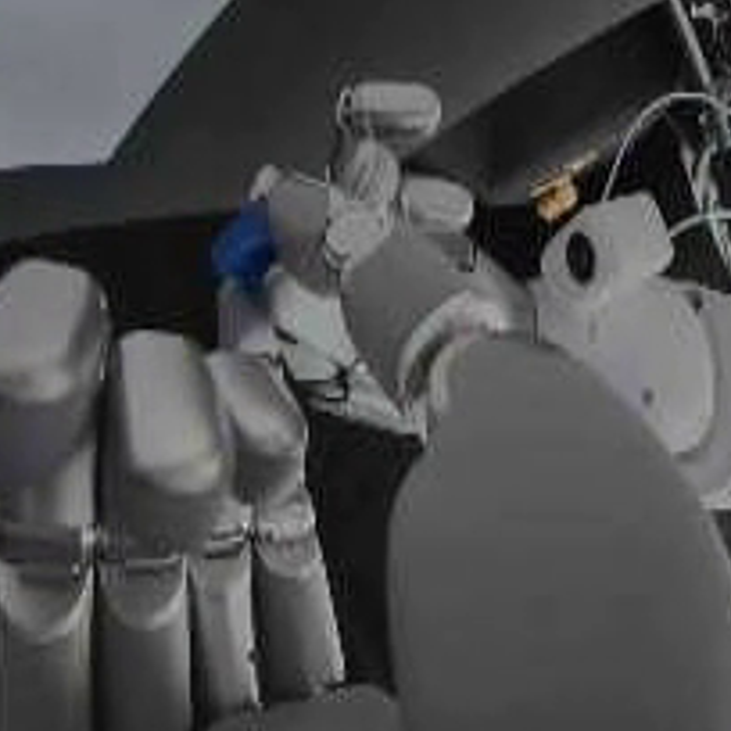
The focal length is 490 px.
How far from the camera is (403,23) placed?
1.080ft

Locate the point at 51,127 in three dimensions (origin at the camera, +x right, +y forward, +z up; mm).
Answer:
(-162, 211, 104)

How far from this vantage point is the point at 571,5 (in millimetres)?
408

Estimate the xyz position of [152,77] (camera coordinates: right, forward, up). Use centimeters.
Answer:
(-11.4, 23.2, 12.8)

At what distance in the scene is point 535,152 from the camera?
1.438m

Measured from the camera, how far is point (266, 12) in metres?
0.241

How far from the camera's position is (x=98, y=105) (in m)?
0.223

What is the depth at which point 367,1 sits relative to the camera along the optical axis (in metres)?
0.282

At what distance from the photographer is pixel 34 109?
190mm

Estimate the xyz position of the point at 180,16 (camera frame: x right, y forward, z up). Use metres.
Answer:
(-0.087, 0.203, 0.137)

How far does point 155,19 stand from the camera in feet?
0.637

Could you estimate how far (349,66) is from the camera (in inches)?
13.83
